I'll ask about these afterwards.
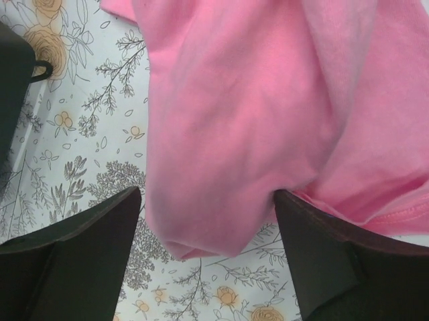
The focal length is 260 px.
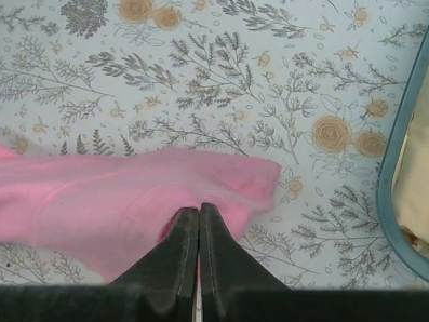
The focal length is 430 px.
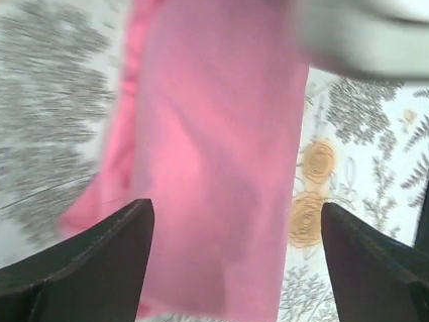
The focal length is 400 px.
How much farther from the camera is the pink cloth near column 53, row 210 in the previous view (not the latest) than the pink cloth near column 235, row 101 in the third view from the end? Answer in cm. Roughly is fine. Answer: 21
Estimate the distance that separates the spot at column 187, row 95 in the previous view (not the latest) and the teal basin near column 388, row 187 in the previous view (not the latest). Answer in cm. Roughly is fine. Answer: 22
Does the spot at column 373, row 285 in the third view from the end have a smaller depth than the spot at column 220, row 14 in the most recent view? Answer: Yes.
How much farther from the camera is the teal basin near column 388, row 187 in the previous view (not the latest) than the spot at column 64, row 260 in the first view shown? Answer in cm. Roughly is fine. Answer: 28
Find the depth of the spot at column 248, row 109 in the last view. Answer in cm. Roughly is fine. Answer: 20
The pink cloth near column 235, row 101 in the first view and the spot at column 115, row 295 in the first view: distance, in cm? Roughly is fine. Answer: 11
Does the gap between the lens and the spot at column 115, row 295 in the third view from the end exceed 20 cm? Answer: No.
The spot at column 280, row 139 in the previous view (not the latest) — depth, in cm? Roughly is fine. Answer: 44
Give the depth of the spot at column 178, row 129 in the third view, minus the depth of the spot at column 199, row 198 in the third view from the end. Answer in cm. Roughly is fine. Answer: 5
